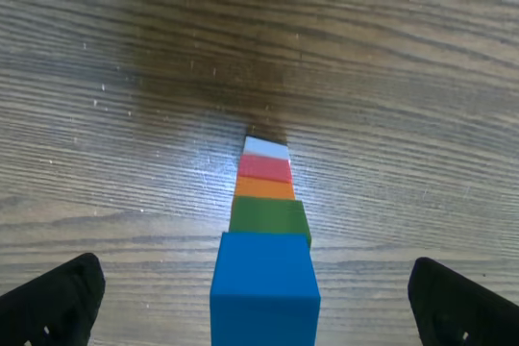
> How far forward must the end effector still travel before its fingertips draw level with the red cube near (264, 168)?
About 6.3 cm.
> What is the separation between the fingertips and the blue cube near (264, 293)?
About 2.1 cm.
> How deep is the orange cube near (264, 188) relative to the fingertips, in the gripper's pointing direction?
About 4.1 cm.
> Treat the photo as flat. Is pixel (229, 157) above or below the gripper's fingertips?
Above.
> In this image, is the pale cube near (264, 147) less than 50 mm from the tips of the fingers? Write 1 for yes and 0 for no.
0
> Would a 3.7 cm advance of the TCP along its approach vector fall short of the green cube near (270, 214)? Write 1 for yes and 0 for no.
0
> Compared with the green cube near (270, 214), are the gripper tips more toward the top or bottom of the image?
Bottom.
